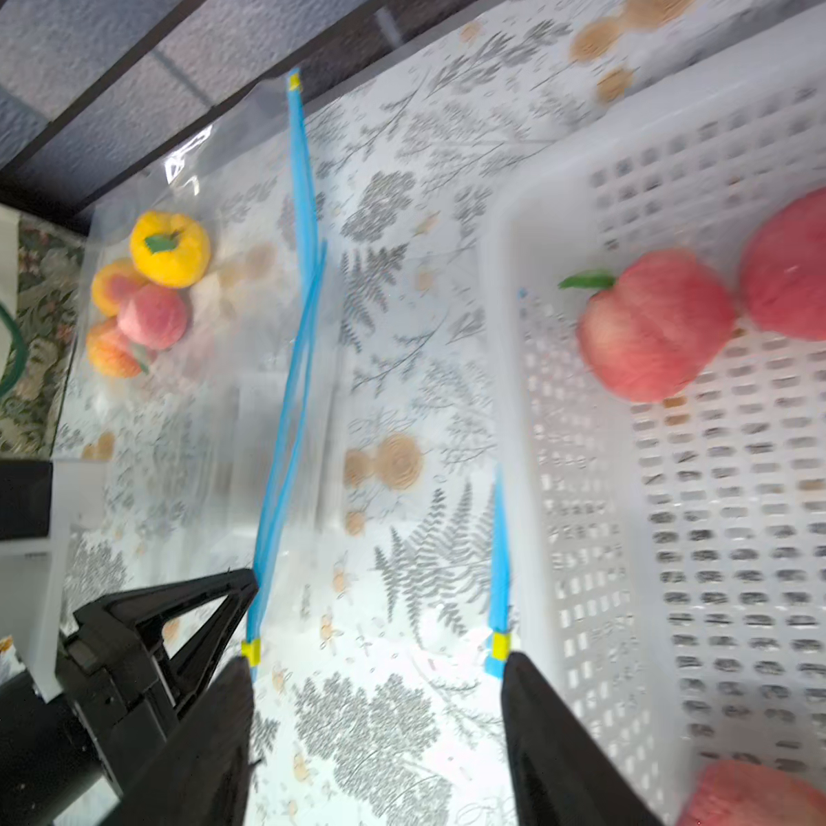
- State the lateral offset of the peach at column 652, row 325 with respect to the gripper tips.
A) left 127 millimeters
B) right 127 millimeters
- B) right 127 millimeters
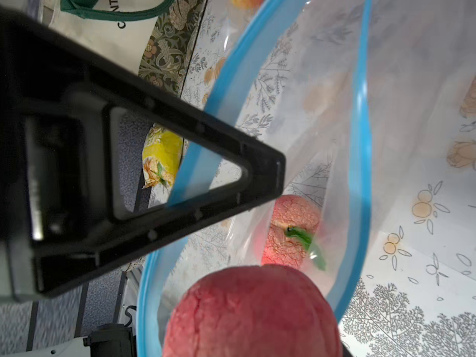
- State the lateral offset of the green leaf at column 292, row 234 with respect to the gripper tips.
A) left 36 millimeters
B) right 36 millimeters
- B) right 36 millimeters
